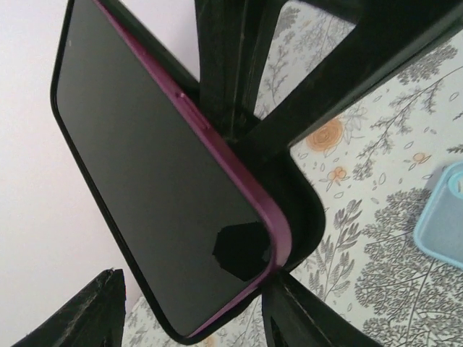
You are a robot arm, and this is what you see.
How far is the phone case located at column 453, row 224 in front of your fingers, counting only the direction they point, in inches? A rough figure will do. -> 5
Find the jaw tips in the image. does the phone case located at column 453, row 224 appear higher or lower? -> Higher.
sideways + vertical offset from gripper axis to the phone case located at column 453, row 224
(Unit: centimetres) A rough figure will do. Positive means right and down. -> (19, 6)
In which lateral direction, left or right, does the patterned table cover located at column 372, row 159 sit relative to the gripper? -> right
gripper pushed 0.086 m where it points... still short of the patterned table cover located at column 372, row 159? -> Yes.
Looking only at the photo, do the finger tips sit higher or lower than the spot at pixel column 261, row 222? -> Lower.
